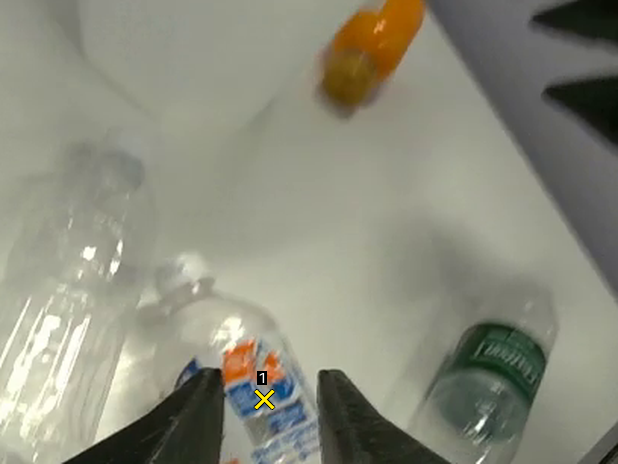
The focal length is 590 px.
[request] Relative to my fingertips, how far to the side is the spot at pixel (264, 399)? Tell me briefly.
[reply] Around 0.006 m left.
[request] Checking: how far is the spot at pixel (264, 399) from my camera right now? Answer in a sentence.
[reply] I'd estimate 0.281 m.
